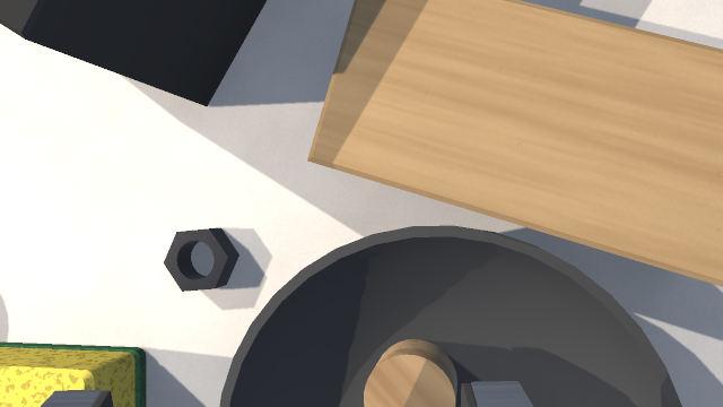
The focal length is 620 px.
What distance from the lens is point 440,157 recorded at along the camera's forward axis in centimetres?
15.5

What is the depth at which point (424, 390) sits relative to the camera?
171 millimetres

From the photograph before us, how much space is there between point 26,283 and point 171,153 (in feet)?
0.235

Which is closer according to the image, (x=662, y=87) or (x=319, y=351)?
(x=662, y=87)

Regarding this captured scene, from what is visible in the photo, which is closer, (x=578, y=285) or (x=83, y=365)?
(x=578, y=285)

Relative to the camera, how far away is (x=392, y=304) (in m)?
0.190

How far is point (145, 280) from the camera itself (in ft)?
0.697

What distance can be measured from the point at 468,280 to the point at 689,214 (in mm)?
62

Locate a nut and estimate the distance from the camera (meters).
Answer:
(185,266), 0.204 meters

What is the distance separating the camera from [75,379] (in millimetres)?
181

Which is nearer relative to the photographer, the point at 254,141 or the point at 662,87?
the point at 662,87

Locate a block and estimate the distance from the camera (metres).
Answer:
[537, 123], 0.150 metres

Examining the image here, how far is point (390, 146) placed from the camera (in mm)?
157

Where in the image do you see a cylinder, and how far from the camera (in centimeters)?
[412,378], 17.2 centimeters

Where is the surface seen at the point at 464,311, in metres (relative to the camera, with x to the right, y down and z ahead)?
(0.031, 0.033, 0.188)

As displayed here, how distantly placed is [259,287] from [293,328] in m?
0.026

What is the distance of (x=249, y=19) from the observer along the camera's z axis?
0.658ft

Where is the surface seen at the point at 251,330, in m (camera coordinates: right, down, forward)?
(-0.031, 0.036, 0.176)

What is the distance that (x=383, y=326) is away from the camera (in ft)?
0.632

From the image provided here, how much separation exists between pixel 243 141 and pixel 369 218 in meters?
0.050
